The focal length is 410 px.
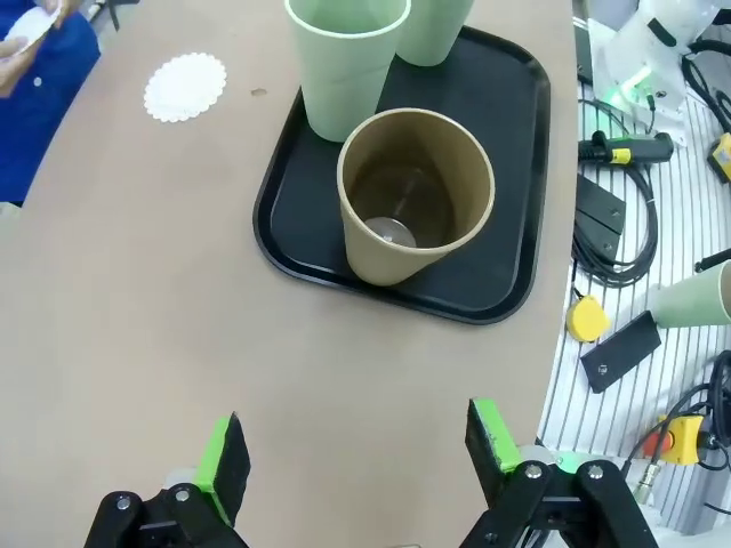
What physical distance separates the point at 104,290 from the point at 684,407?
2.671 feet

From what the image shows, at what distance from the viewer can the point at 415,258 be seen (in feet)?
0.716

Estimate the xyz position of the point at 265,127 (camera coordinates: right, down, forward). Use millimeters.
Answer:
(-97, -150, 387)

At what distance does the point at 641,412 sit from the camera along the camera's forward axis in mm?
504

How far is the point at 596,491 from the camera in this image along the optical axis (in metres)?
0.084

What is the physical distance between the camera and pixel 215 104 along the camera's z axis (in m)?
0.388

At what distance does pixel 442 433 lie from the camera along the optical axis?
345 mm

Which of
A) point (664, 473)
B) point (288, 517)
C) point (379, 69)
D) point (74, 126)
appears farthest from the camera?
point (664, 473)

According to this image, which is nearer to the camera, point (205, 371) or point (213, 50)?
point (205, 371)

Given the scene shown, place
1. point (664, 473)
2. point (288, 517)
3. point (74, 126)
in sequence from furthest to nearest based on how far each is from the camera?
1. point (664, 473)
2. point (74, 126)
3. point (288, 517)

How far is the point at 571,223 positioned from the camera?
0.396 meters

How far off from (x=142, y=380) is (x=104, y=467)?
0.328 feet

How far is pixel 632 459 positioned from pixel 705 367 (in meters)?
0.261

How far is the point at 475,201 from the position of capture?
0.770 ft

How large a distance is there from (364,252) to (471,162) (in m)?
0.085

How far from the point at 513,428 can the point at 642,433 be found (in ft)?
1.103

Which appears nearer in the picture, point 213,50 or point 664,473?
point 213,50

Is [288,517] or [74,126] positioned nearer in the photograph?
[288,517]

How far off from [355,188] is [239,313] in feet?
0.502

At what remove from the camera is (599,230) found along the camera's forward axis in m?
0.543

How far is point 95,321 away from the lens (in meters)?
0.336

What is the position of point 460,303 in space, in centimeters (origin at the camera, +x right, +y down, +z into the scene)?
(8.8, 2.3, 36.6)

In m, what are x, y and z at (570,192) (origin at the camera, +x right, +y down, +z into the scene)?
(0.223, -0.092, 0.403)
